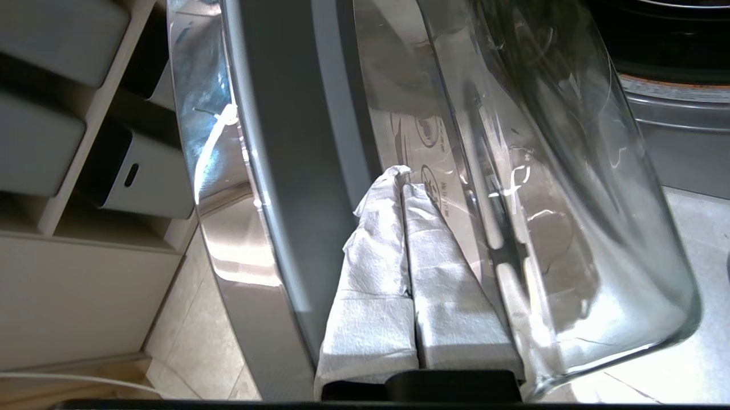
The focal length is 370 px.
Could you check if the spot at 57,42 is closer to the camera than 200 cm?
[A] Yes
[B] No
A
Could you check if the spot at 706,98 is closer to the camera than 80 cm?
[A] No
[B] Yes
B
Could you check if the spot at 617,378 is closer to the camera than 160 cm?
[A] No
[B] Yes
B
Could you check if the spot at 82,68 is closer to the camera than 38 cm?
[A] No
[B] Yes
A
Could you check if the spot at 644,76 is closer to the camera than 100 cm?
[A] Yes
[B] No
A
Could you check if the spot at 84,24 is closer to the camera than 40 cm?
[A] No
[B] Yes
A
